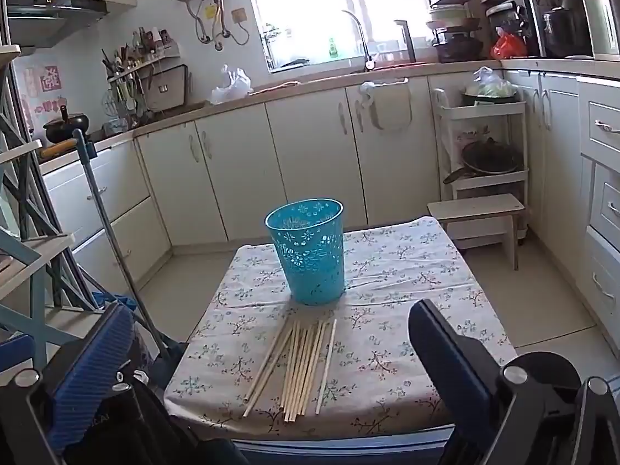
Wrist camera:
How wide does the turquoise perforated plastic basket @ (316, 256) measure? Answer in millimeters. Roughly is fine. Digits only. 112
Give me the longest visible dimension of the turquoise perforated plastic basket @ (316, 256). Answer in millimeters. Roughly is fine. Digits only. 194
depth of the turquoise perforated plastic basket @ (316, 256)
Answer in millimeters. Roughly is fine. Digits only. 551
